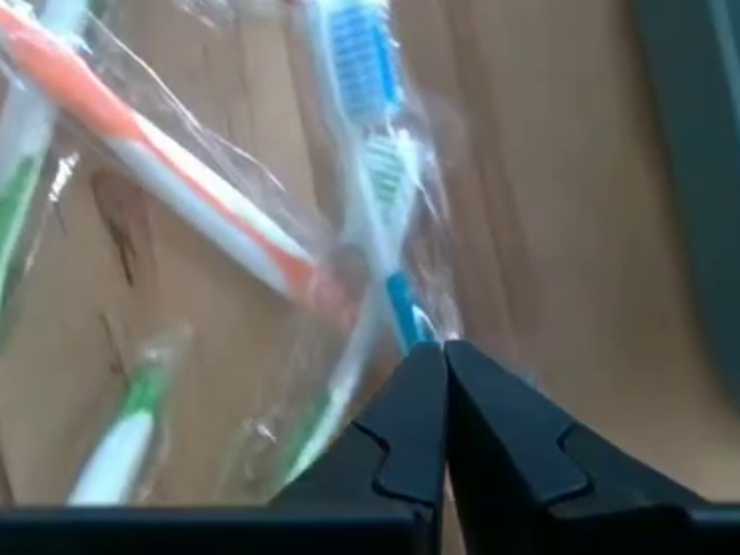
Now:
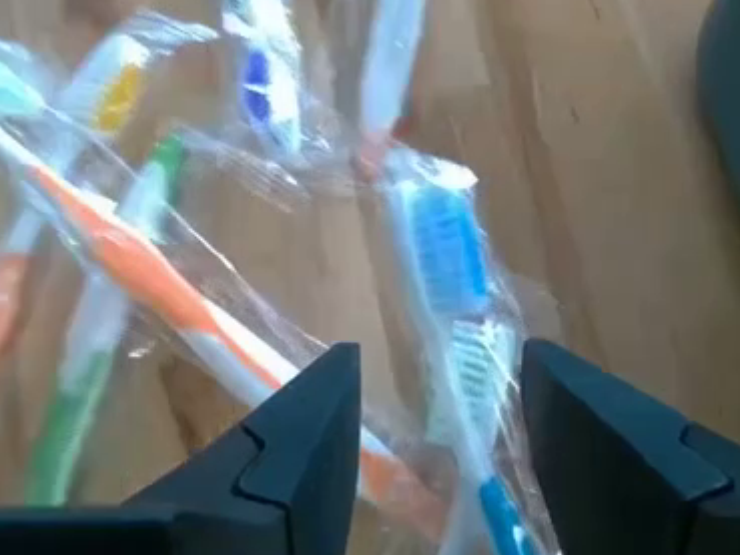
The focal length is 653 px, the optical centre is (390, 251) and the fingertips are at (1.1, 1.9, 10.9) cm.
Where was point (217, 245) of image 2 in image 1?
[141, 57]
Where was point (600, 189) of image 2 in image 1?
[515, 20]
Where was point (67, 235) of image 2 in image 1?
out of view
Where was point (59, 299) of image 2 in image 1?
out of view
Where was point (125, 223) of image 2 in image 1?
[45, 28]
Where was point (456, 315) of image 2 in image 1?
[369, 125]
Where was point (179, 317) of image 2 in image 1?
[104, 124]
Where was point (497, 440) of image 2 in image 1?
[404, 240]
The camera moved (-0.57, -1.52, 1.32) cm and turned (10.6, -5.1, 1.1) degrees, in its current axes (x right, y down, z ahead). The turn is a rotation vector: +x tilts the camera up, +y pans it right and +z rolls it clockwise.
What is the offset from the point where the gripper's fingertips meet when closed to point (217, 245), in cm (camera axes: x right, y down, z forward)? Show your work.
In image 1: (141, 57)
Lens distortion: small
With the camera's turn undone = (141, 57) rotated by (-10.6, 5.1, -1.1) degrees = (211, 191)
Shift in y = 191 - 245 = -54 px
Pixels from centre = 191 - 251 = -60 px
Depth = (focal length * move down - pixels from centre * move ahead) / shift = (653 * (-1.52) - (-60) * 1.32) / (-54) = (-992.56 - (-79.2)) / (-54) = -913.36 / (-54) = 16.9 cm
Right of the camera = (x - centre x) * depth / focal length = (217 - 390) * 16.9 / 653 = -4.5 cm
Down from the camera = (y - centre y) * depth / focal length = (245 - 251) * 16.9 / 653 = -0.2 cm
Offset = (right, down, depth) - fingertips = (-4.5, -0.2, 16.9) - (1.1, 1.9, 10.9) = (-5.6, -2.1, 6.0) cm
Between the fingers? no
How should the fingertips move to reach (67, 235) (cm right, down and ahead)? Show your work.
In image 1: out of view, so can't triangulate
Depth by eye: about 15.8 cm
Right of the camera = (x - centre x) * depth / focal length = (67 - 390) * 15.8 / 653 = -7.8 cm
Down from the camera = (y - centre y) * depth / focal length = (235 - 251) * 15.8 / 653 = -0.4 cm
Offset = (right, down, depth) - fingertips = (-7.8, -0.4, 15.8) - (1.1, 1.9, 10.9) = (-8.9, -2.3, 4.9) cm
Between the fingers? no
